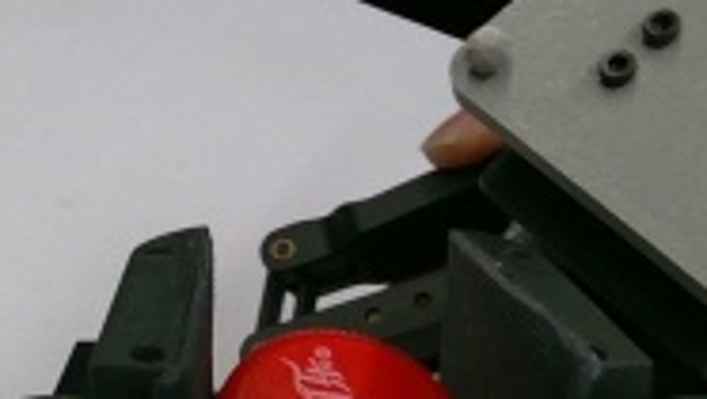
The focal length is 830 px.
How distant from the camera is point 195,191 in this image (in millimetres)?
373

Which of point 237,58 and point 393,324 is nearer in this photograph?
point 393,324

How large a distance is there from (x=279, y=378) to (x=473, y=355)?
2.5cm

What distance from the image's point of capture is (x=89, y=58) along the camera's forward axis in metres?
0.421

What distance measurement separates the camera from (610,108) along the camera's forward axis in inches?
4.21

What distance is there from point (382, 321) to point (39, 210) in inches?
9.10

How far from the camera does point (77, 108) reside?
393mm

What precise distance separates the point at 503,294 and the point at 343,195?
302 mm

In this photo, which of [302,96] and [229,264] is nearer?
[229,264]

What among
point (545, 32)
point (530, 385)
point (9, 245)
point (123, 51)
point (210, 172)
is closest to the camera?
point (530, 385)

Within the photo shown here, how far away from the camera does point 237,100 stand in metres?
0.426

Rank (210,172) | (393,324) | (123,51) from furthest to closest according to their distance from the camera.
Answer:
(123,51) → (210,172) → (393,324)

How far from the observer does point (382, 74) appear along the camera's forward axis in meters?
0.474

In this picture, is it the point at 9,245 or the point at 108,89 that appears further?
the point at 108,89

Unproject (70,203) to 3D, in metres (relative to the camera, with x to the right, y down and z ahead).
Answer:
(-0.123, 0.002, 0.349)

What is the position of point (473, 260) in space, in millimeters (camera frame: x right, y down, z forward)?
(15, 8, 107)

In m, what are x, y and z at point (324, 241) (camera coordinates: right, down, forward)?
(-0.006, 0.009, 0.170)

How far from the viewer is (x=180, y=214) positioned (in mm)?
361

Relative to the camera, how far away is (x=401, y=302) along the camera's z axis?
16.0 centimetres

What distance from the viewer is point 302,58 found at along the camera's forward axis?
46.7cm

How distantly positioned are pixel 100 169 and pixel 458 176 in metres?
0.240

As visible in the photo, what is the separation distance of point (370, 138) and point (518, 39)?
319mm
